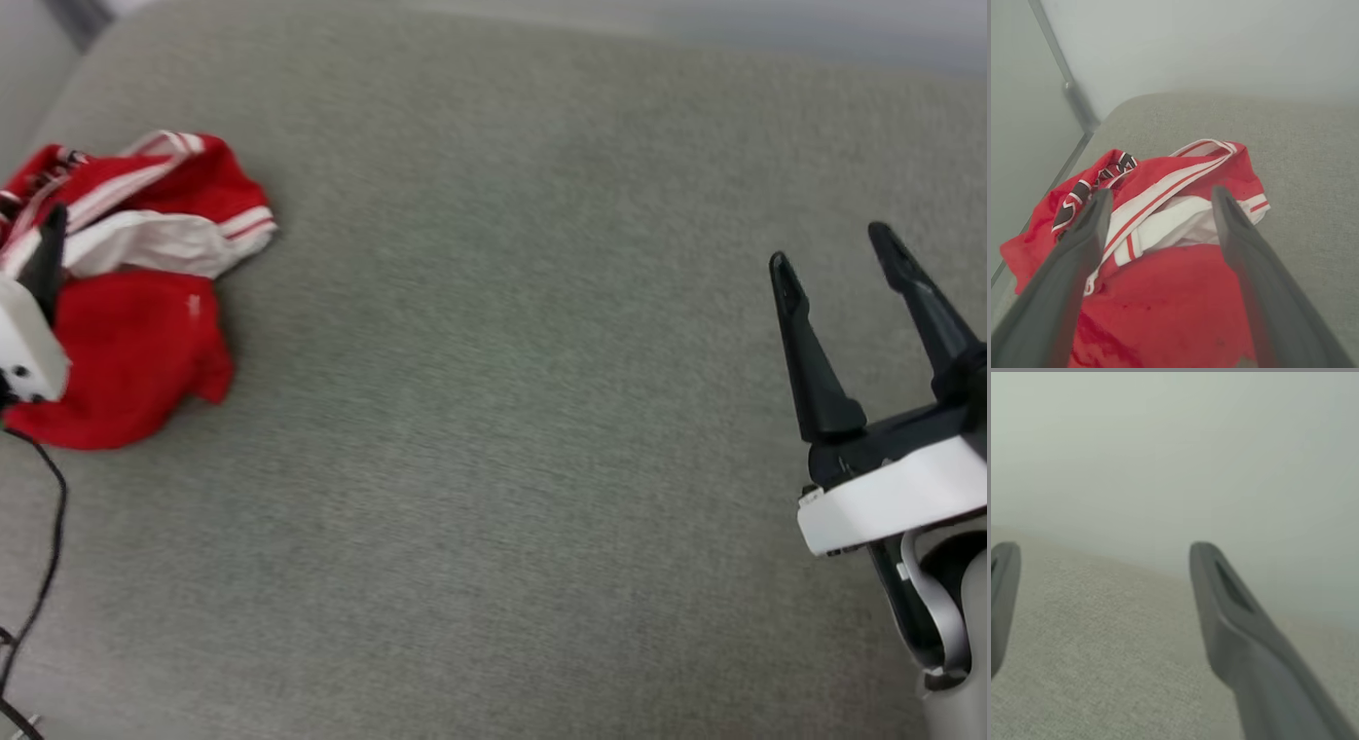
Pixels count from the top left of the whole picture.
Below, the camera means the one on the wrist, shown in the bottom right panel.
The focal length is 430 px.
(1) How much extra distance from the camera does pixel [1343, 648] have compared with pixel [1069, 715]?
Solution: 3.6 in
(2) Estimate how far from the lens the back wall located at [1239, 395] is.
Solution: 18.8 in
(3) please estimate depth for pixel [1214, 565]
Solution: 3.8 in
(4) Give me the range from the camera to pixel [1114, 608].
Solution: 14.3 in
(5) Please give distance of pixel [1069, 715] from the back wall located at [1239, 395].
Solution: 14.9 in
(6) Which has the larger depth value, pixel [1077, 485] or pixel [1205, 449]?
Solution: Pixel [1077, 485]
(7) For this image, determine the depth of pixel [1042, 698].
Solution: 10.4 in
